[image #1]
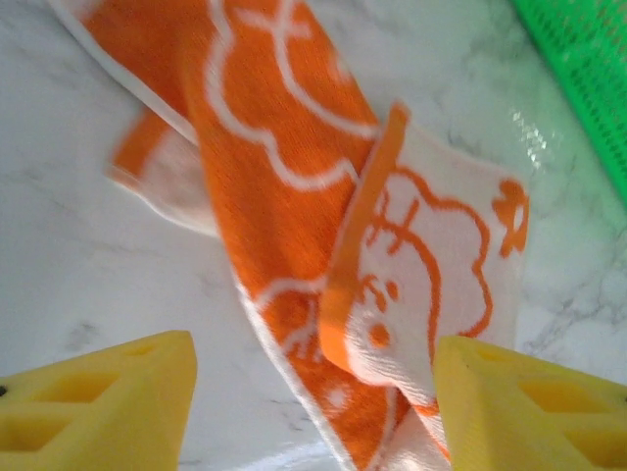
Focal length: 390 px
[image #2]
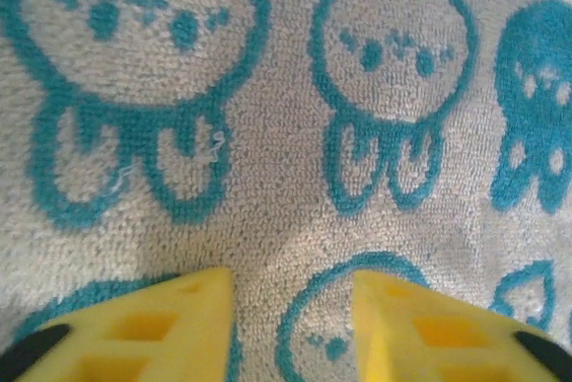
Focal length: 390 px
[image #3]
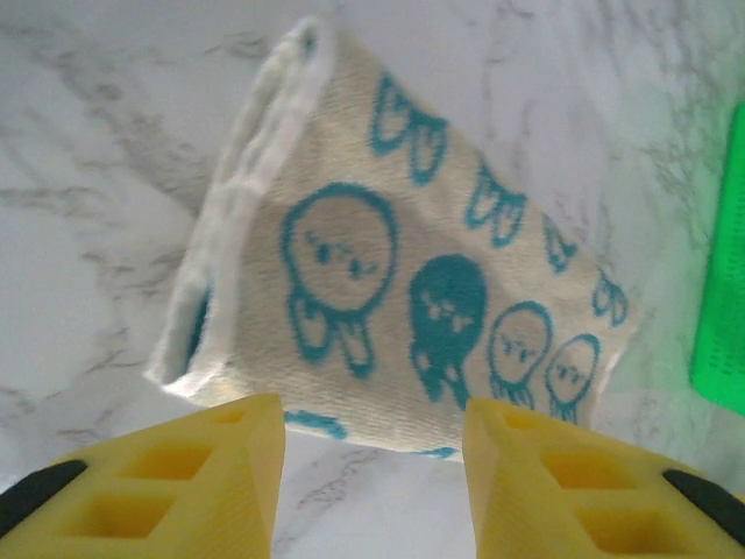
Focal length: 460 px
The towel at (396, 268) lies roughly 8.3 centimetres from the fingertips.
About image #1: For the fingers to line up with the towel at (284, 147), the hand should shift 1.6 centimetres left.
